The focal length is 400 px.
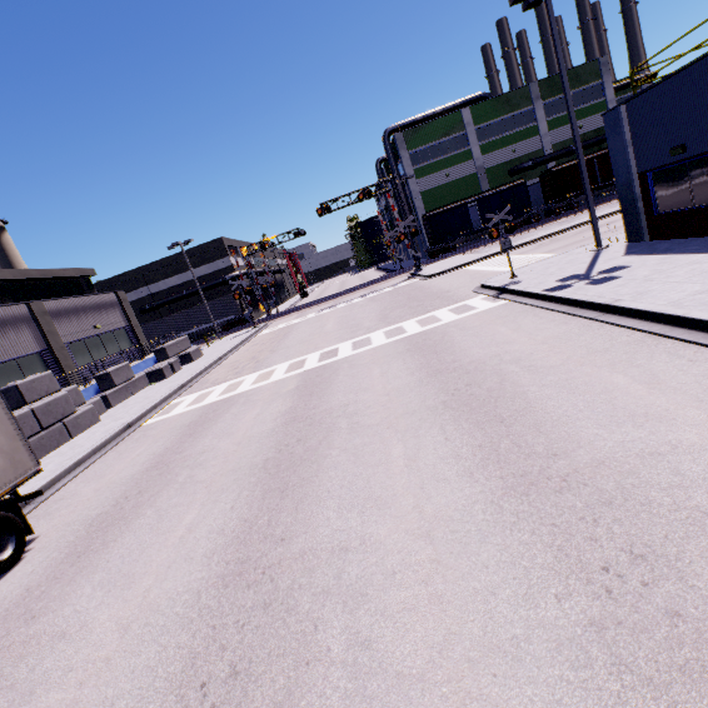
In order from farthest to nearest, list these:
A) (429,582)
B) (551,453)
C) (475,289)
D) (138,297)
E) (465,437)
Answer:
1. (138,297)
2. (475,289)
3. (465,437)
4. (551,453)
5. (429,582)

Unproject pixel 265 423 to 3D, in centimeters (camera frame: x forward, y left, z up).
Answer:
(1046, 230, -181)

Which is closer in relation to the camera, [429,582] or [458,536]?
[429,582]

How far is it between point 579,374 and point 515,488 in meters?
3.29

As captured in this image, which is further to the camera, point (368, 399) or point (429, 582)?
point (368, 399)

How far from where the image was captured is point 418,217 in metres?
48.1

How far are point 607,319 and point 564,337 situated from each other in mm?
1011

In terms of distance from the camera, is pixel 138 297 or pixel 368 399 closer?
pixel 368 399

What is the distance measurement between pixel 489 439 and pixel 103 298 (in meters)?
28.7

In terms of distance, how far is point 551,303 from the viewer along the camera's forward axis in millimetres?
11961

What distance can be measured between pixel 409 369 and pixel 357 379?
162 centimetres

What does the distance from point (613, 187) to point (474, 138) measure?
15924mm

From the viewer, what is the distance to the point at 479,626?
11.1ft

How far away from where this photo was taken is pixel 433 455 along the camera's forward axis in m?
6.16

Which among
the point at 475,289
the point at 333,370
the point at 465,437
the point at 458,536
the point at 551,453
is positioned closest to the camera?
the point at 458,536

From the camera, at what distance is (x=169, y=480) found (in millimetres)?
8873

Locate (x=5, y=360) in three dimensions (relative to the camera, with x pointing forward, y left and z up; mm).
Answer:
(18427, 16107, -310)

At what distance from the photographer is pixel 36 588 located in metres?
6.38

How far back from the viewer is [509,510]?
14.8 ft

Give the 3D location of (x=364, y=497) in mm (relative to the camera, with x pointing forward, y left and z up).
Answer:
(5727, -153, -2036)

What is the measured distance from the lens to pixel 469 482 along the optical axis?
17.2 feet

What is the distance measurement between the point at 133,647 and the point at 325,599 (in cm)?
228

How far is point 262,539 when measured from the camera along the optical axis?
5.59 m
